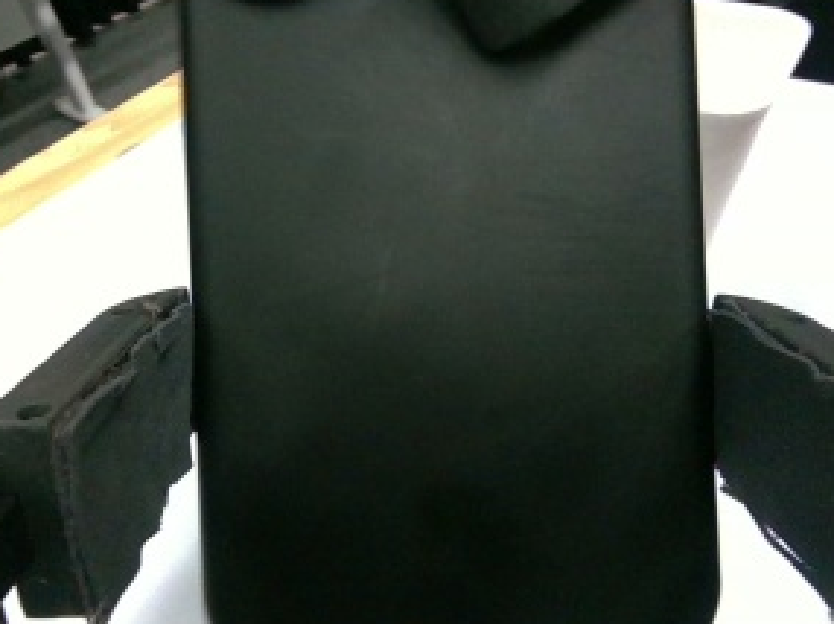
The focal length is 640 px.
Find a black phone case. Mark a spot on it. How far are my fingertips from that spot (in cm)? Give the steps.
Where the fingertips would meet: pixel (441, 349), depth ≈ 11.4 cm
Black phone case: pixel (453, 354), depth ≈ 9.0 cm
Ahead = object depth − fingertip depth = 9.0 − 11.4 = -2.4 cm
Right of the fingertips ≈ 0.0 cm
Down from the fingertips ≈ -0.1 cm
Distance = √(ahead² + right² + down²) = √((-2.4)² + 0.0² + (-0.1)²) = 2.4 cm
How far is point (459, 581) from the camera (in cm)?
9.1
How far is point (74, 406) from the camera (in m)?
0.067
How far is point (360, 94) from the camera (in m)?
0.088
